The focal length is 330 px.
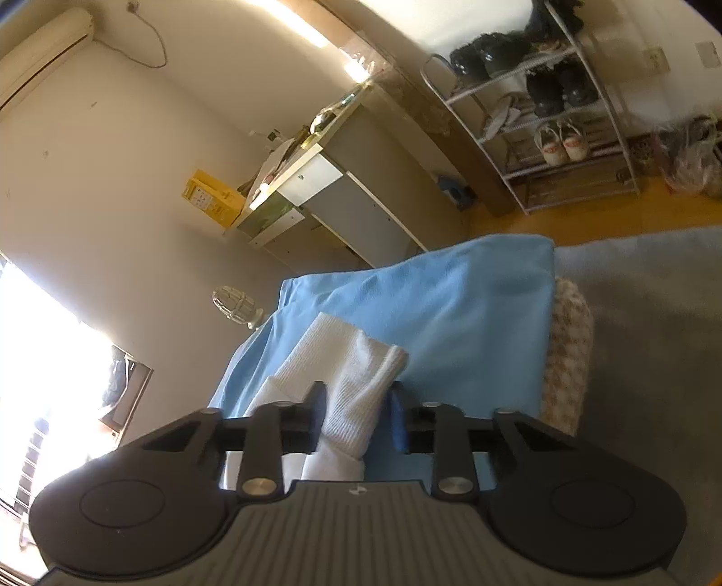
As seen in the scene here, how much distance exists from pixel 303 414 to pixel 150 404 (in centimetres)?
155.9

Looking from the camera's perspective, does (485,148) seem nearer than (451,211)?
Yes

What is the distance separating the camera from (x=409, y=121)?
3.604 ft

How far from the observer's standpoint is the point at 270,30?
3.206 ft

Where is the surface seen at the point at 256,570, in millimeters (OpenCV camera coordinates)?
(-14, 38, 36)

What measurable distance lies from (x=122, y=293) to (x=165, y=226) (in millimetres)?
376

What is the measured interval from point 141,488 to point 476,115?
1284mm

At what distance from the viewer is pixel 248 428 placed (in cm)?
8.1

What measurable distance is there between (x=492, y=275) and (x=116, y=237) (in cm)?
162.1

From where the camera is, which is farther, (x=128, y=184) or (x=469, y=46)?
(x=128, y=184)

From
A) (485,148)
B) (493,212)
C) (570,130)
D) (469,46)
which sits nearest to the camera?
(469,46)

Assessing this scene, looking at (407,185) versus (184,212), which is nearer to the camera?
(407,185)

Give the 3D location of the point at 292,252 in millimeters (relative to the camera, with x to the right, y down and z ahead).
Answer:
(-326, -284, 1652)

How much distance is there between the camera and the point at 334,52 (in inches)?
39.76

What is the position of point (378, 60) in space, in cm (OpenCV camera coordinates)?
(6.9, -83.7, 90.8)

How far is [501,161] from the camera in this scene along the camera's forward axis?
1.122 m

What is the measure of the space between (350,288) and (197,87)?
1777 millimetres

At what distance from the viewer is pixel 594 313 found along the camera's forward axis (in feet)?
0.788

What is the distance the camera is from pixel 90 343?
1.626 metres

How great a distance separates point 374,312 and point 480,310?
3.27 inches

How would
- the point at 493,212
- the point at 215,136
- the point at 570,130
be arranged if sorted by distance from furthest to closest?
the point at 215,136, the point at 493,212, the point at 570,130

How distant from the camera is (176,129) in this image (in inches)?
54.38

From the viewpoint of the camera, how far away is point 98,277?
1.189 metres
